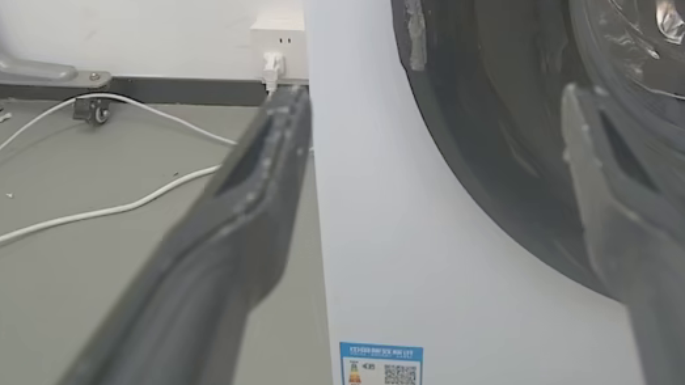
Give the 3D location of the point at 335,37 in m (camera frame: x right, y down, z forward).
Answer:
(-0.005, -0.092, 0.380)

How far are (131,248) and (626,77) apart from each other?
0.71 metres

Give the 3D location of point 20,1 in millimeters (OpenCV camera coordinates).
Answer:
(-528, -315, 1104)

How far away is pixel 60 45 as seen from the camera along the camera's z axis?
115.5cm

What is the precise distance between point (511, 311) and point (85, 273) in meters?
0.59

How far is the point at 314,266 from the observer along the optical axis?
841 mm

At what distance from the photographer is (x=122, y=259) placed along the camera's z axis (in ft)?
2.96

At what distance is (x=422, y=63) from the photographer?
0.34m

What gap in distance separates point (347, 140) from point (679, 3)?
0.23 m

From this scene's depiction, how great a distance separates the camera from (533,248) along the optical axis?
41.2 centimetres

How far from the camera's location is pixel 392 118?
0.41 metres

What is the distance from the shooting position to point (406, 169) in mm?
436

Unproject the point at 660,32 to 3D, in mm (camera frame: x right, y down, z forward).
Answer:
(208, -102, 387)

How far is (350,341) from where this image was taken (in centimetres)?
55.9

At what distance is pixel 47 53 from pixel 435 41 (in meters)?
1.01

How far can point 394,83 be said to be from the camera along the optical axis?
39.1 cm

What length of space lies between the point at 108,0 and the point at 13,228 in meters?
0.38
